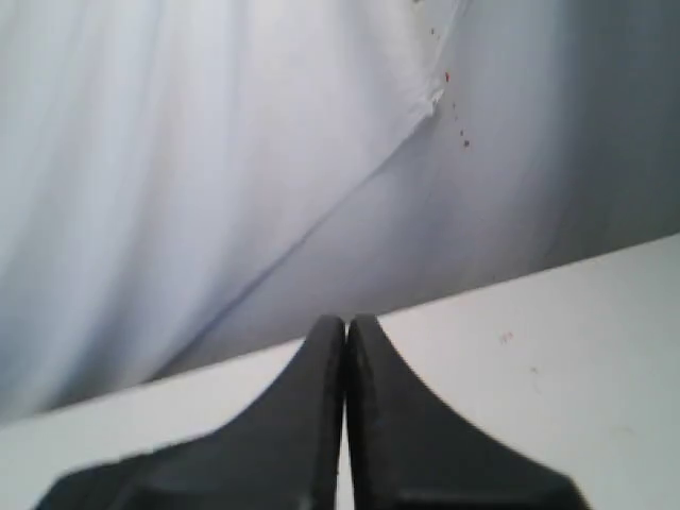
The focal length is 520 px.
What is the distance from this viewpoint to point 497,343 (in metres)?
0.57

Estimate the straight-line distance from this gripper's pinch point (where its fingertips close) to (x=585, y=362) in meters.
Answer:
0.44

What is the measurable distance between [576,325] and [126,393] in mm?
625

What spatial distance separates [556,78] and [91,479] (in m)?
0.84

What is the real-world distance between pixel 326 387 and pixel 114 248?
3.373 ft

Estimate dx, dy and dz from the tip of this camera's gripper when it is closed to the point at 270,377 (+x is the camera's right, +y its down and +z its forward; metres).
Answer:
(-0.089, 0.151, 0.554)

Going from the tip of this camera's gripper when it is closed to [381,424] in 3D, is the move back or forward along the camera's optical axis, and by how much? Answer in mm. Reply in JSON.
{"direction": "back", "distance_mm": 49}

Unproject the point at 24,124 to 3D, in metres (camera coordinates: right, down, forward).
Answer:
(-0.564, -0.197, 0.950)

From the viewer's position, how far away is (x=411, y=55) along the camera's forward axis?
86.5 centimetres

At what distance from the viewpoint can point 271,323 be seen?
3.447ft

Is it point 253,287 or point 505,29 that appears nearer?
point 505,29

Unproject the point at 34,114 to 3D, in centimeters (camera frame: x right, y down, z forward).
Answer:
(-54.3, -21.4, 94.3)

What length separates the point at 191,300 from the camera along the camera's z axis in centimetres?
104.3

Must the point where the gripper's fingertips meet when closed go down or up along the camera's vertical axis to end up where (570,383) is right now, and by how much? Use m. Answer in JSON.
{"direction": "down", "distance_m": 0.099}

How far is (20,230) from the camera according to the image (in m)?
1.01

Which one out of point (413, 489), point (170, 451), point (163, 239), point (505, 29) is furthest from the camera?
point (163, 239)

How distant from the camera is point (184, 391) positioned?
2.373 feet

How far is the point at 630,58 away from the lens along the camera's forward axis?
0.84m

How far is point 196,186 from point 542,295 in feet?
2.08

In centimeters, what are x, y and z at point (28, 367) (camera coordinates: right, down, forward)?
(-65.0, 27.8, 110.6)

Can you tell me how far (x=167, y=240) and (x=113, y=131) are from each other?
0.22 meters

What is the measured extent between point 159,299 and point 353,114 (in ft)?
1.73

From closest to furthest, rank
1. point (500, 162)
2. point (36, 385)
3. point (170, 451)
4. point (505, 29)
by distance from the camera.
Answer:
point (170, 451)
point (505, 29)
point (500, 162)
point (36, 385)

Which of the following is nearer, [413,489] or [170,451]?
[413,489]

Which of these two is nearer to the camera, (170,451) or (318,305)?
(170,451)

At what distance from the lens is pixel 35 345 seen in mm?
1089

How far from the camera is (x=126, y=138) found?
3.114 feet
